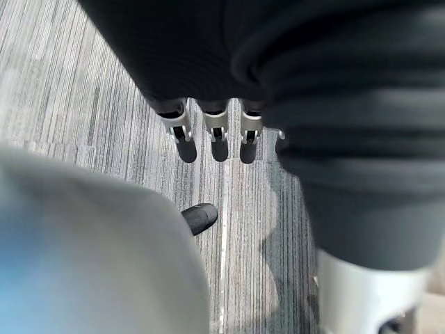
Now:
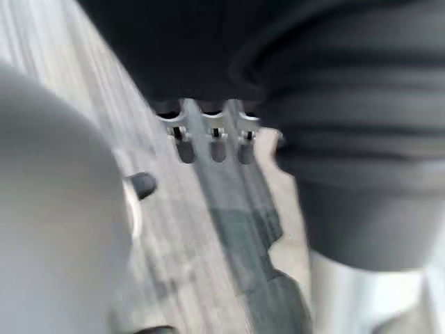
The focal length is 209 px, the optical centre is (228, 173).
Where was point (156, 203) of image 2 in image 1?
hidden
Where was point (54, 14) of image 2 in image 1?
out of view
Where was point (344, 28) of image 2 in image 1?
on the gripper
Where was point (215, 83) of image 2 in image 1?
on the gripper
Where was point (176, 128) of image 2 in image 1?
on the gripper
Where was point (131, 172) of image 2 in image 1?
hidden
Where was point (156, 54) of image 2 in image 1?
on the gripper
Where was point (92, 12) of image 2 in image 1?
on the gripper
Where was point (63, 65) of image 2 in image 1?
out of view
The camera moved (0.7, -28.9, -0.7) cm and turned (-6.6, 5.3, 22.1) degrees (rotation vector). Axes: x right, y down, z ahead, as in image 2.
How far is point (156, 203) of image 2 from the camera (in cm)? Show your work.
Match in image 1: hidden, so can't triangulate
Depth ~ 55.0 cm
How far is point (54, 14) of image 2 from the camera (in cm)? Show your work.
Match in image 1: out of view, so can't triangulate
Depth ~ 55.1 cm
